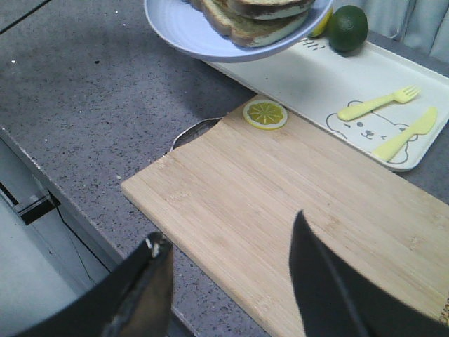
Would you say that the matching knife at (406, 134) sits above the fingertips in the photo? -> yes
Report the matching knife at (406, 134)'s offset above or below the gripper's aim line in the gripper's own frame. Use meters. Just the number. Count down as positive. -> 0.062
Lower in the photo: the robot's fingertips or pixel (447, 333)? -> pixel (447, 333)
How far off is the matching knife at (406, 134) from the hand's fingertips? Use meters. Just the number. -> 0.439
